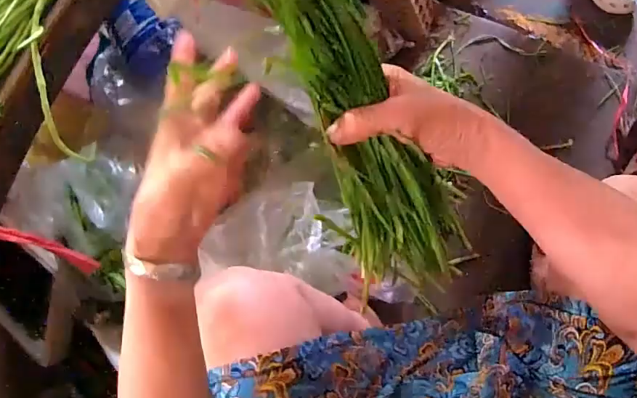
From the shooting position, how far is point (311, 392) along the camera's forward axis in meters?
0.444

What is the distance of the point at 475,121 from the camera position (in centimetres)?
30.6

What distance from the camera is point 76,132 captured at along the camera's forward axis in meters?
1.077

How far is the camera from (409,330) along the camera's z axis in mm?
615

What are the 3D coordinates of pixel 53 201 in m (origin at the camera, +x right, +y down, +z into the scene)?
(-0.613, 0.010, 0.899)

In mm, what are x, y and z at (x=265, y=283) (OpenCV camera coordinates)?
(-59, 92, 483)

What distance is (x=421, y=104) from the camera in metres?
0.313

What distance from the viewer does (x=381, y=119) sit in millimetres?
312

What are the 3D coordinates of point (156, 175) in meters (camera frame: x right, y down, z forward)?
(-0.114, -0.016, 0.300)

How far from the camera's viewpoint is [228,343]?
43.8cm

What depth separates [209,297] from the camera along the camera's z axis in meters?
0.463

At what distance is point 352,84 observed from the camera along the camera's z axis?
31.0 centimetres
